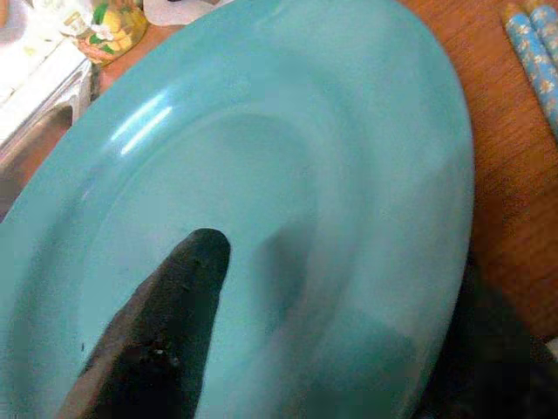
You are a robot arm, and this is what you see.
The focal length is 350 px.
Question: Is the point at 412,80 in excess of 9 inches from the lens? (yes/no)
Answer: No

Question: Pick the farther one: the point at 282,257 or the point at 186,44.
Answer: The point at 186,44

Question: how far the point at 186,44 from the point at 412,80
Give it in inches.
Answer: Roughly 5.4 inches

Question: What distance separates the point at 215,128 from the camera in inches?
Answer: Roughly 6.9 inches

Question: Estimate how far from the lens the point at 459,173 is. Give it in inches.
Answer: Roughly 3.0 inches

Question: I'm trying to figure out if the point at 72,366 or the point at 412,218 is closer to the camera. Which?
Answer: The point at 412,218

